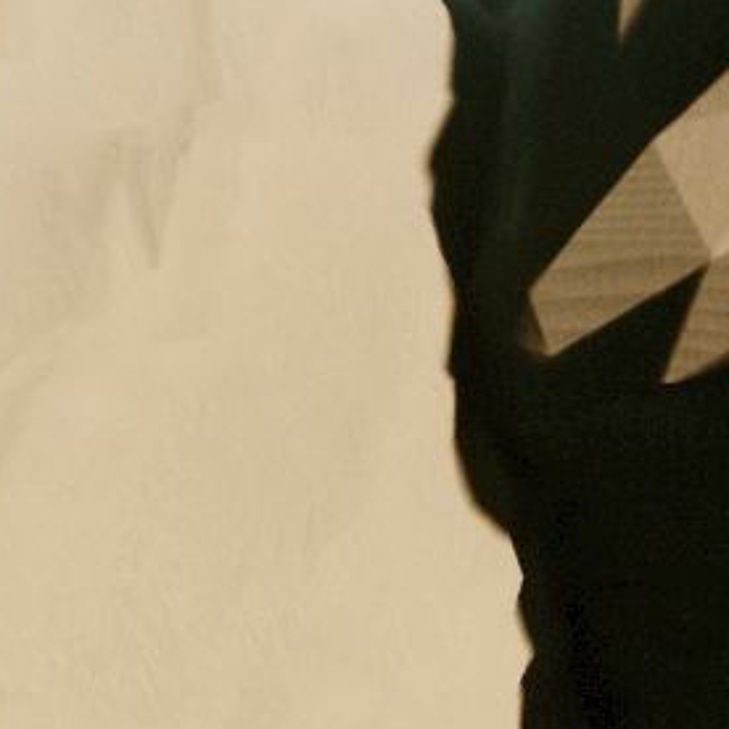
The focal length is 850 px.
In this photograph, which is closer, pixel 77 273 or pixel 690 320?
pixel 690 320

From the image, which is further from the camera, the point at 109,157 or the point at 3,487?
the point at 109,157

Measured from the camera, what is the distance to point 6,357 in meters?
5.56

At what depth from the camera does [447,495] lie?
6527 mm

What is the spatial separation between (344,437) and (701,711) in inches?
165

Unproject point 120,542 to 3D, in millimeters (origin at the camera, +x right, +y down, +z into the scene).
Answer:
(-1561, 1140, 5126)

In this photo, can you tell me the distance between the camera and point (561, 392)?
19.0ft

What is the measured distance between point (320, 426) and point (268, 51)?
297 cm

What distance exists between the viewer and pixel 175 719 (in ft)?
17.6

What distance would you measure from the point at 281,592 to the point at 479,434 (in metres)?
2.24

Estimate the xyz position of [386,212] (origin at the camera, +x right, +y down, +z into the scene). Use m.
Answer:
(0.13, -1.12, 6.80)

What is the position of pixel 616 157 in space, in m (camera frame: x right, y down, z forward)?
(1.33, -1.08, 5.01)

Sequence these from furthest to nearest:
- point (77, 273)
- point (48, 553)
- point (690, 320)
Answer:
point (77, 273) → point (48, 553) → point (690, 320)

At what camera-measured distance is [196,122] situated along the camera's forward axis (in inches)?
258

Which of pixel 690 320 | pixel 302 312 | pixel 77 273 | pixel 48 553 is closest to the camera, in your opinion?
pixel 690 320

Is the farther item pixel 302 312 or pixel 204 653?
pixel 302 312

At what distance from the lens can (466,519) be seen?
258 inches

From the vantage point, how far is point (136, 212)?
20.4 ft

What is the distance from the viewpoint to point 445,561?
6422 mm

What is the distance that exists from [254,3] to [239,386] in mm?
3084

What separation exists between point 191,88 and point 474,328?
2.84 meters

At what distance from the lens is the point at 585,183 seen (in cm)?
526

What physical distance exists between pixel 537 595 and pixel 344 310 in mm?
3092
